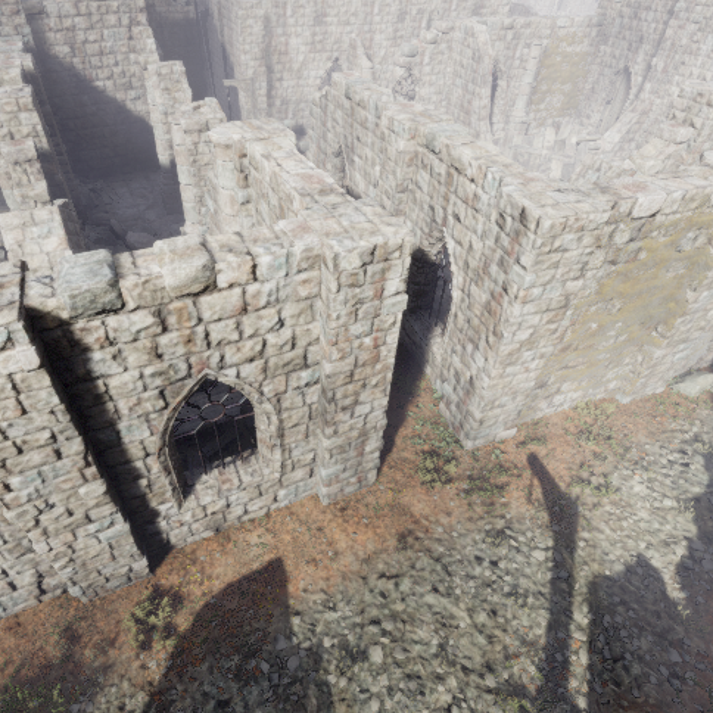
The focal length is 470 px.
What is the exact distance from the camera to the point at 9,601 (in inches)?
319

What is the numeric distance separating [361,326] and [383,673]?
587 centimetres

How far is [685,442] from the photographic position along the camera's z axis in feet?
40.4

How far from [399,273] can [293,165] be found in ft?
10.4

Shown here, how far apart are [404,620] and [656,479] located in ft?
22.2

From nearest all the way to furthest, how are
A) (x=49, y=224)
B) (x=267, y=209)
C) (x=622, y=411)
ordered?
(x=267, y=209) < (x=49, y=224) < (x=622, y=411)

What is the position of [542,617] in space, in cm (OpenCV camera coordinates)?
(331, 470, 902)

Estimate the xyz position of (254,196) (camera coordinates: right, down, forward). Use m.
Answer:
(-2.22, -3.44, 9.83)

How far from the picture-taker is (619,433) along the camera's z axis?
12.4 meters

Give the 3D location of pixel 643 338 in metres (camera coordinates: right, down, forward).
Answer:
(6.73, -0.47, 11.85)

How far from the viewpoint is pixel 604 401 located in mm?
13250

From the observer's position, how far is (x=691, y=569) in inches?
388

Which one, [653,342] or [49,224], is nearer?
[49,224]

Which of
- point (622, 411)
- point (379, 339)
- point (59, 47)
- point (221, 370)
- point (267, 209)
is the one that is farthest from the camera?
point (59, 47)

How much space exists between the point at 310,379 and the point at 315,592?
422 centimetres

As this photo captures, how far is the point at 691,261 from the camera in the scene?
411 inches

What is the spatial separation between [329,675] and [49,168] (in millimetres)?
13954

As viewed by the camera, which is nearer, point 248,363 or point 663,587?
point 248,363

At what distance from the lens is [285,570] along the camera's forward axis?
9.35 meters

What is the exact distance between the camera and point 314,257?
6.46 meters

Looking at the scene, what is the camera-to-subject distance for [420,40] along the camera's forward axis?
24.4 m

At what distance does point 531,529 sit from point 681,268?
6343 millimetres

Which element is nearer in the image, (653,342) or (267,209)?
(267,209)
